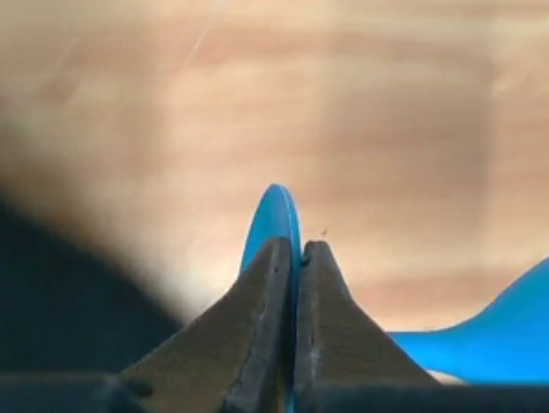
Input: Is the point at (479, 305) nearer than 0.8 m to the camera or not? Answer yes or no.
Output: Yes.
Input: Can you tell me which is farther away, the point at (113, 85) or the point at (544, 271)?
Output: The point at (113, 85).
Input: Does the point at (402, 78) sit beyond the 0.6 m mark from the camera? Answer yes or no.
Output: No.
Input: Of the two, the point at (455, 247) and the point at (28, 351), which one is farther back?
Output: The point at (455, 247).
Input: How far does the point at (177, 303) lie from the point of view of this shot?
Output: 0.357 m.
Input: Could you work out the distance between the point at (479, 305) and the point at (455, 247)?
Output: 0.036 m.
